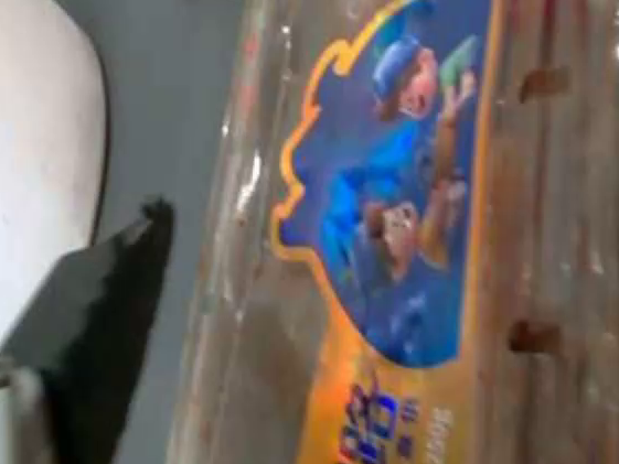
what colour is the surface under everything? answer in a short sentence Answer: the surface is grey.
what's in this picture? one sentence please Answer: a clear plastic package with a cartoon label lies on a grey surface, with a dark gripper finger and something white at the left.
How far does the camera sit from the tray at x=438, y=226? Answer: ~10 cm
Of the spot at pixel x=498, y=27 and the spot at pixel x=61, y=96, is the latter farther from the camera? Return a boolean. Answer: true
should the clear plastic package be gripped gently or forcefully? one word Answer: gently
